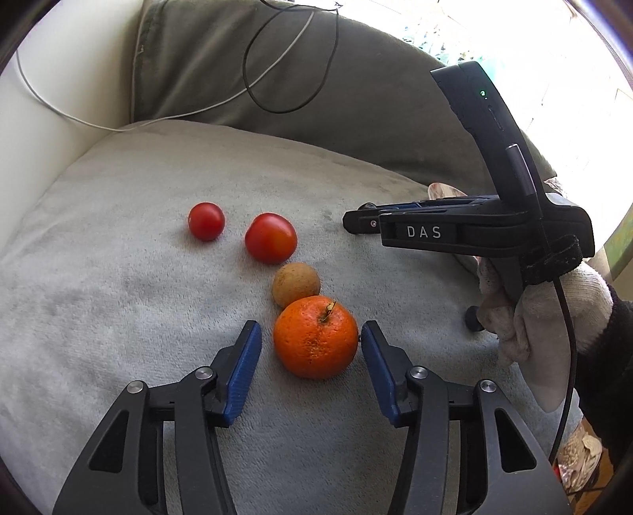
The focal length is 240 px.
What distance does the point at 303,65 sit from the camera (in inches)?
9.04

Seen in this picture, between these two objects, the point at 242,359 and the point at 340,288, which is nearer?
the point at 242,359

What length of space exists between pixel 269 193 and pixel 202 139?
0.124 m

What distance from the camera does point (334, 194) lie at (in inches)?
9.10

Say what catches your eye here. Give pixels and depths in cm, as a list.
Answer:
- longan (296, 283): 13.0 cm

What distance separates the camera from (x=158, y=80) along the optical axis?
206 mm

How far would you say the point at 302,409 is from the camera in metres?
0.099

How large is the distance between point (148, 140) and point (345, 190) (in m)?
0.234

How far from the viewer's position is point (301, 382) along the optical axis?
10.9cm

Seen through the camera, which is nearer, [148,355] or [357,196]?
[148,355]

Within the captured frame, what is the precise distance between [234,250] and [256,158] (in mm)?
130

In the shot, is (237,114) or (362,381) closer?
(362,381)

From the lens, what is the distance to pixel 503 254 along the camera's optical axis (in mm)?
82

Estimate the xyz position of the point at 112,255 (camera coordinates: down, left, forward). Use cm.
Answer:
(-0.5, 12.6, 11.5)

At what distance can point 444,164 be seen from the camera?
1.108ft

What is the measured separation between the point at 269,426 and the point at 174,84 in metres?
0.378

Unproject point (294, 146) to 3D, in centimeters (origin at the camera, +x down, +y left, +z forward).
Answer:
(-14.5, 2.1, 27.8)

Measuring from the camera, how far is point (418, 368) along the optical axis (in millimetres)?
73
